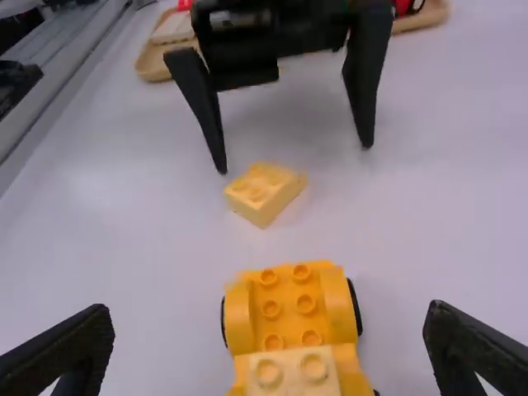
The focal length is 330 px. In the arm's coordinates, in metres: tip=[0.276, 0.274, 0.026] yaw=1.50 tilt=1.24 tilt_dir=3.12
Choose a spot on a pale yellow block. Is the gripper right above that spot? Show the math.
Pale yellow block: at (303, 371)
Where the gripper would land: (281, 355)
Error right in the image ≈ 0.007 m
Error up in the image ≈ -0.005 m
Image right, in the arm's axes = (cos(yaw), sin(yaw)) = (cos(1.50), sin(1.50)) = (0.071, 0.997)
Image up, in the arm's axes = (-sin(yaw), cos(yaw)) = (-0.997, 0.071)
Move = error right × image right + error up × image up = 0.007 × (0.071, 0.997) + (-0.005) × (-0.997, 0.071) = (0.005, 0.007) m
Target = tip + move = (0.276, 0.274) + (0.005, 0.007) = (0.281, 0.281) m
Length of the move = √(0.005² + 0.007²) = 0.009 m
Lined up (within 0.02 m)? 0.009 < 0.02, so yes
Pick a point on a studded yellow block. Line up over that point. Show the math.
Studded yellow block: at (262, 191)
Where the gripper would land: (281, 355)
Error right in the image ≈ -0.010 m
Error up in the image ≈ 0.105 m
Image right, in the arm's axes = (cos(yaw), sin(yaw)) = (cos(1.50), sin(1.50)) = (0.071, 0.997)
Image up, in the arm's axes = (-sin(yaw), cos(yaw)) = (-0.997, 0.071)
Move = error right × image right + error up × image up = -0.010 × (0.071, 0.997) + 0.105 × (-0.997, 0.071) = (-0.105, -0.003) m
Target = tip + move = (0.276, 0.274) + (-0.105, -0.003) = (0.171, 0.271) m
Length of the move = √((-0.105)² + (-0.003)²) = 0.105 m
Lined up before the move (within 0.02 m)? 0.105 ≥ 0.02, so no
